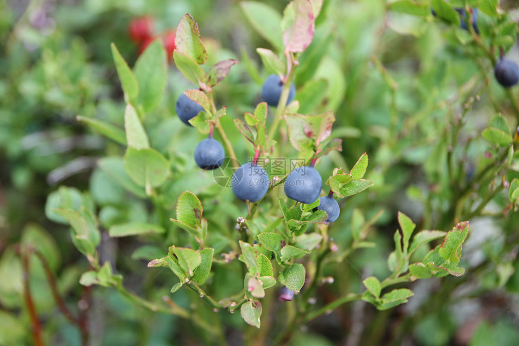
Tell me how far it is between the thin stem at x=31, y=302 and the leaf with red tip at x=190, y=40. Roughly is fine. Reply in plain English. Best guess: 4 in.
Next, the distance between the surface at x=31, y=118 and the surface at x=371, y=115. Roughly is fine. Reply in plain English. ~5 in
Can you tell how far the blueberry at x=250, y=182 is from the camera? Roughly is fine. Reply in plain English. About 5 in from the camera.
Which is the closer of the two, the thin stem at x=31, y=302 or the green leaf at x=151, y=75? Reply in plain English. The green leaf is closer.
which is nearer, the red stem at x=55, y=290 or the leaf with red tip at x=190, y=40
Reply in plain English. the leaf with red tip
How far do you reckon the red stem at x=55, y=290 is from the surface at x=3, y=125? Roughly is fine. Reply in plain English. Somewhere around 3 in.
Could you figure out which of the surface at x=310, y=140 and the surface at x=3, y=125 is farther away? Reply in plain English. That would be the surface at x=3, y=125.
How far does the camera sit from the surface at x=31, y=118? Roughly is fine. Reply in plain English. Approximately 9 in.
